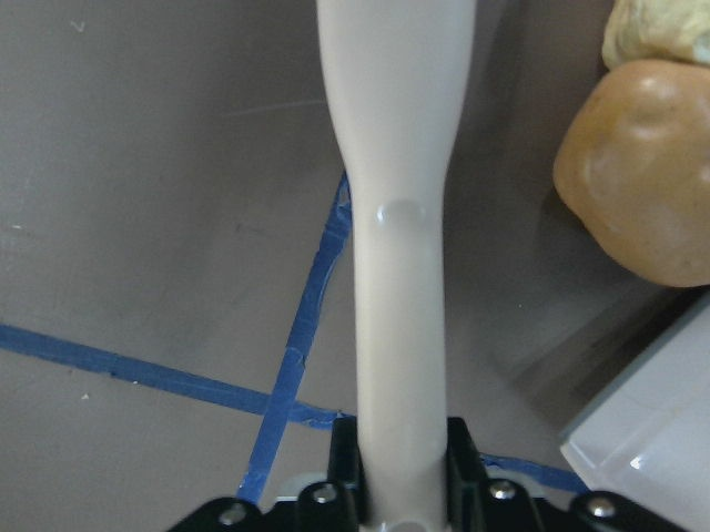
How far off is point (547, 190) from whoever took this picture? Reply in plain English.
Estimated at 205 mm.

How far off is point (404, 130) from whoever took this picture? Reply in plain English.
Estimated at 131 mm.

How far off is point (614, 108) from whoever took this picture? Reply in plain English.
Estimated at 158 mm.

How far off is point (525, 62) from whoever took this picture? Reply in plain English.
Estimated at 190 mm.

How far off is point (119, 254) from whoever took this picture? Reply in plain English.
Estimated at 193 mm.

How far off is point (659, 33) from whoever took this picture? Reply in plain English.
Estimated at 158 mm.

